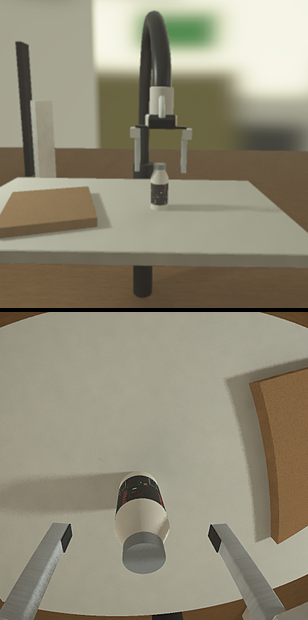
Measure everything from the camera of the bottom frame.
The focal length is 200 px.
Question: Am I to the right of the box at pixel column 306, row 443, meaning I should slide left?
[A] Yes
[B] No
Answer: B

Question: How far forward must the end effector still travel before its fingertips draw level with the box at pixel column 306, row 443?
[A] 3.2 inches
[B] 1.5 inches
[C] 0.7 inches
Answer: A

